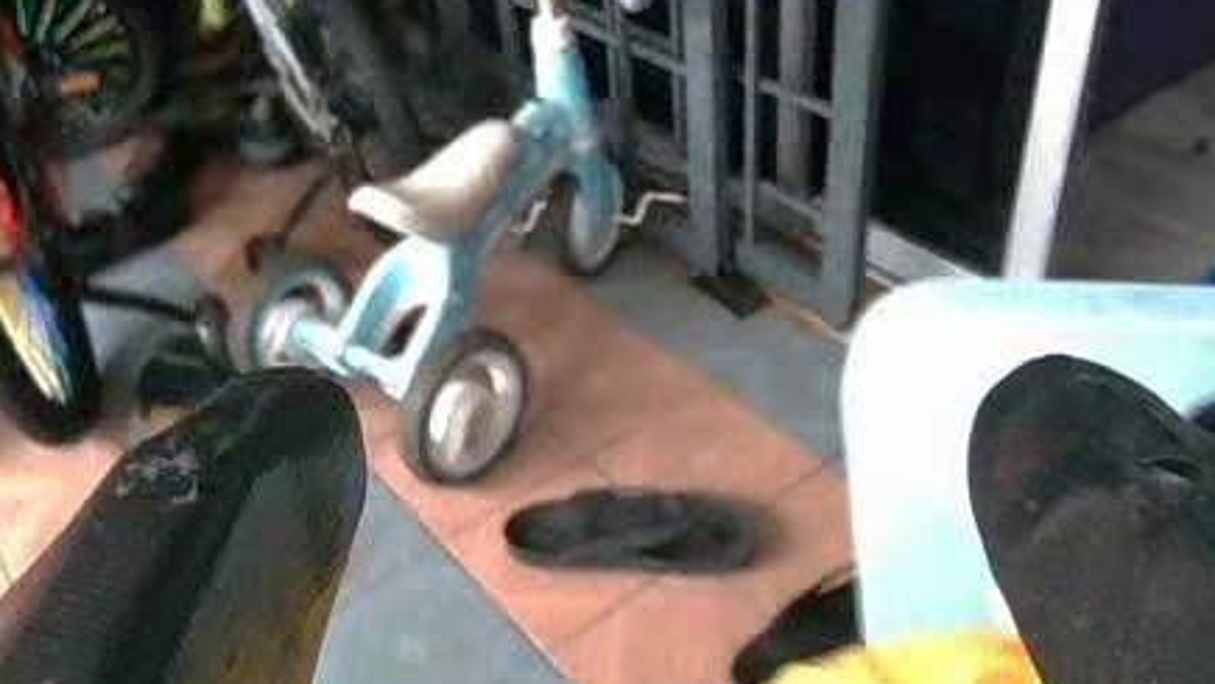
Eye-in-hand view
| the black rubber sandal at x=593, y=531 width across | 7.3 cm |
